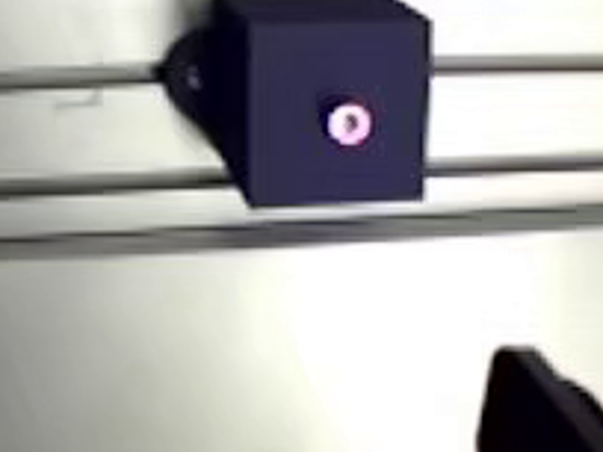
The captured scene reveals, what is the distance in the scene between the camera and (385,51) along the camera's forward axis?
1.441ft

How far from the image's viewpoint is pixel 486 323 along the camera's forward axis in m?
0.58

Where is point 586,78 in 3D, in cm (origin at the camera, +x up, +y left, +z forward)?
(7.1, -14.3, 54.5)

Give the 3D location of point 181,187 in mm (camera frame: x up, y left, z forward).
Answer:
(17, 55, 518)

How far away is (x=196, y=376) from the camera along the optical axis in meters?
0.55

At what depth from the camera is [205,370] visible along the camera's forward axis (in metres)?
0.55

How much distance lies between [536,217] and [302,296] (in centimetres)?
12.6

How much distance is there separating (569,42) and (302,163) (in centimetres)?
17.0

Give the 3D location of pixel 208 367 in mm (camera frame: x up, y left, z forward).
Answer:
(-68, 45, 546)

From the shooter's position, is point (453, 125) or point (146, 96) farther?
point (453, 125)

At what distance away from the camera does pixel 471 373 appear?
1.913ft

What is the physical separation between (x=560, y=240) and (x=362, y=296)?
4.19 inches

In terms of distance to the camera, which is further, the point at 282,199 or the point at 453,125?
the point at 453,125

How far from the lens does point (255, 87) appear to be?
0.43 m

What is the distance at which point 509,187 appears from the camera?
55.6cm

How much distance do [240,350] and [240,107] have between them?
0.14 meters

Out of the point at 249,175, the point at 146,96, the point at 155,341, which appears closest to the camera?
the point at 249,175

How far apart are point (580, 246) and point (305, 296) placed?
0.15 m

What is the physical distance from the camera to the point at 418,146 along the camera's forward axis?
458 mm

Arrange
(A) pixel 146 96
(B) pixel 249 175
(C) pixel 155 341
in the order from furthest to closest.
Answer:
(C) pixel 155 341 > (A) pixel 146 96 > (B) pixel 249 175

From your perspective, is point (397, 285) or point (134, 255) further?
point (397, 285)

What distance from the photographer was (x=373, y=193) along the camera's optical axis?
0.46 meters
